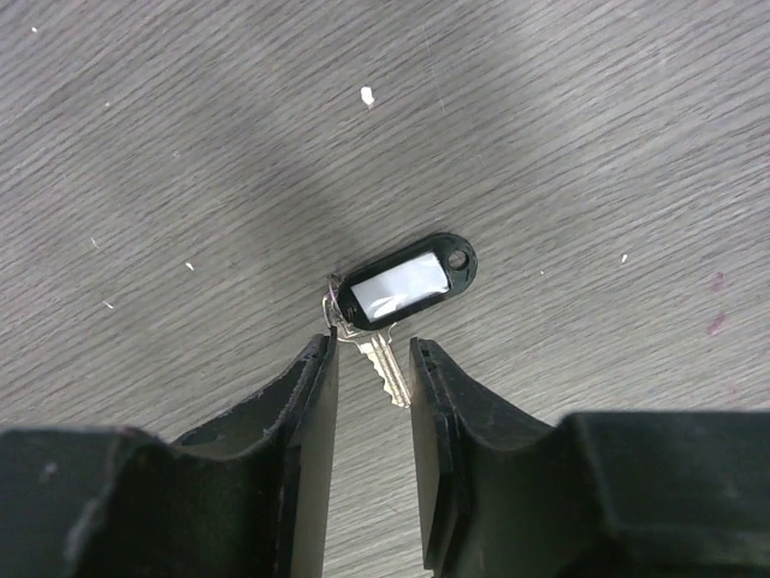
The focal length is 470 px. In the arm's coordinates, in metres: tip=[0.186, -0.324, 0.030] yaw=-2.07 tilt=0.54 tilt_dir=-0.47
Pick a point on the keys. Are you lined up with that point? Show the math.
Keys: at (361, 325)
Spot straight below the gripper: (376, 332)
Gap right in the picture ≈ -0.005 m
Gap up in the picture ≈ 0.003 m
Picture right, in the arm's axes = (cos(yaw), sin(yaw)) = (cos(-2.07), sin(-2.07)) = (-0.479, -0.878)
Picture up, in the arm's axes = (-sin(yaw), cos(yaw)) = (0.878, -0.479)
Move = gap right · picture right + gap up · picture up = -0.005 · (-0.479, -0.878) + 0.003 · (0.878, -0.479) = (0.005, 0.003) m
Target = tip + move = (0.186, -0.324) + (0.005, 0.003) = (0.191, -0.321) m
Length of the move = √(0.005² + 0.003²) = 0.006 m
Lined up (within 0.02 m)? 0.006 < 0.02, so yes
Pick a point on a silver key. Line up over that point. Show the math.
Silver key: at (384, 365)
Spot straight below the gripper: (376, 332)
Gap right in the picture ≈ 0.003 m
Gap up in the picture ≈ -0.014 m
Picture right, in the arm's axes = (cos(yaw), sin(yaw)) = (cos(-2.07), sin(-2.07)) = (-0.479, -0.878)
Picture up, in the arm's axes = (-sin(yaw), cos(yaw)) = (0.878, -0.479)
Move = gap right · picture right + gap up · picture up = 0.003 · (-0.479, -0.878) + (-0.014) · (0.878, -0.479) = (-0.014, 0.004) m
Target = tip + move = (0.186, -0.324) + (-0.014, 0.004) = (0.172, -0.320) m
Length of the move = √((-0.014)² + 0.004²) = 0.015 m
Lined up already (within 0.02 m)? 0.015 < 0.02, so yes
